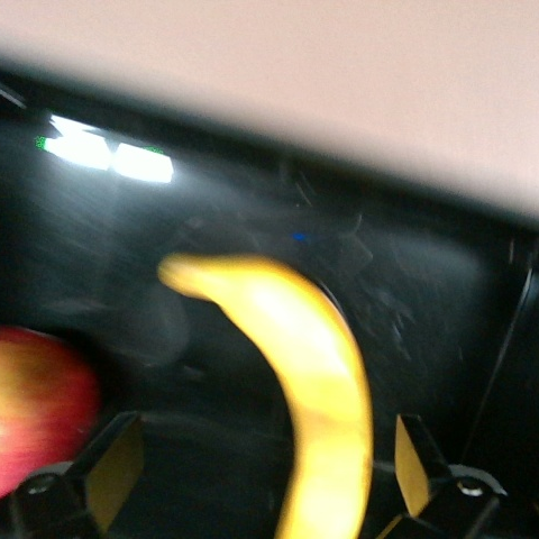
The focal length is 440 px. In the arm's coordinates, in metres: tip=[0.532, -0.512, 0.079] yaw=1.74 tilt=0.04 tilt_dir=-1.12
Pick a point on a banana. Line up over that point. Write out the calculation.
Banana: at (316, 383)
Where the gripper would land: (282, 376)
Gap right in the image ~ 0.018 m
Gap up in the image ~ 0.009 m
Image right, in the arm's axes = (cos(yaw), sin(yaw)) = (cos(1.74), sin(1.74)) = (-0.168, 0.986)
Image up, in the arm's axes = (-sin(yaw), cos(yaw)) = (-0.986, -0.168)
Move = gap right * image right + gap up * image up = 0.018 * (-0.168, 0.986) + 0.009 * (-0.986, -0.168) = (-0.012, 0.016) m
Goal = tip + move = (0.532, -0.512) + (-0.012, 0.016) = (0.520, -0.496) m
Distance to move = sqrt((-0.012)**2 + 0.016**2) = 0.02000 m
Lined up to begin with (within 0.02 m)? 0.02000 >= 0.02, so no
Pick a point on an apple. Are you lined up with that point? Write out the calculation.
Apple: at (1, 405)
Where the gripper would land: (282, 376)
Gap right in the image ~ -0.109 m
Gap up in the image ~ 0.009 m, after correcting for the viewing angle (in raw pixels, the point is below the landing spot)
Image right, in the arm's axes = (cos(yaw), sin(yaw)) = (cos(1.74), sin(1.74)) = (-0.168, 0.986)
Image up, in the arm's axes = (-sin(yaw), cos(yaw)) = (-0.986, -0.168)
Move = gap right * image right + gap up * image up = -0.109 * (-0.168, 0.986) + 0.009 * (-0.986, -0.168) = (0.009, -0.109) m
Goal = tip + move = (0.532, -0.512) + (0.009, -0.109) = (0.541, -0.621) m
Distance to move = sqrt(0.009**2 + (-0.109)**2) = 0.109 m
Lined up (within 0.02 m)? 0.109 >= 0.02, so no
